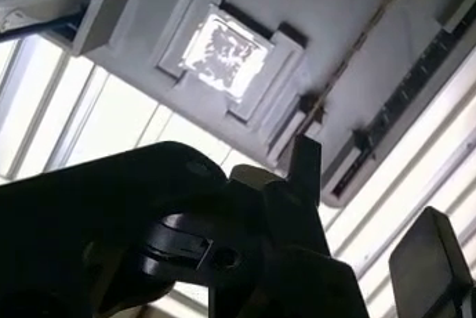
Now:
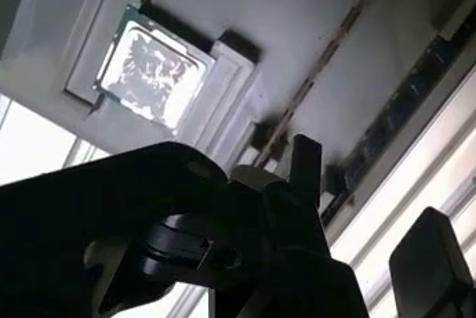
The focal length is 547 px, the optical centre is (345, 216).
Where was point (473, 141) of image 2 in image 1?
[468, 113]
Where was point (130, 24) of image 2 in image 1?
[212, 16]
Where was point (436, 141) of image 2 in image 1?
[439, 113]
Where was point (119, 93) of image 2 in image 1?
[199, 69]
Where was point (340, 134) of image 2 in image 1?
[364, 105]
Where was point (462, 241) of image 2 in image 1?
[458, 194]
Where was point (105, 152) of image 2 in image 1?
[179, 118]
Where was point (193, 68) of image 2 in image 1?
[258, 51]
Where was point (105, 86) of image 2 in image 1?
[189, 63]
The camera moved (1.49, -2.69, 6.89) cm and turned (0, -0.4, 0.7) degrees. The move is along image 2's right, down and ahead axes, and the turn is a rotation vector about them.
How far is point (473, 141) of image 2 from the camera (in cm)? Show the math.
Same point in image 1: (468, 113)
Lens distortion: small
With the camera's turn undone = (468, 113) rotated by (0, 0.4, -0.7) degrees = (471, 111)
Disparity in y = 111 − 141 = -30 px
Pixels from centre = 111 − 216 = -105 px
Depth = (focal length × move down − pixels from centre × move ahead) ÷ disparity = (547 × (-2.69) − (-105) × 6.89) ÷ (-30) = (-1471.43 − (-723.45)) ÷ (-30) = -747.98 ÷ (-30) = 24.9 cm
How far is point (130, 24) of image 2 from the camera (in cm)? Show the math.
Same point in image 1: (212, 16)
Lens distortion: small
With the camera's turn undone = (212, 16) rotated by (0, 0.4, -0.7) degrees = (214, 18)
Disparity in x = 214 − 130 = 84 px
Pixels from centre = 214 − 345 = -131 px
Depth = (focal length × move right − pixels from centre × move ahead) ÷ disparity = (547 × 1.49 − (-131) × 6.89) ÷ 84 = (815.03 − (-902.59)) ÷ 84 = 1717.62 ÷ 84 = 20.4 cm
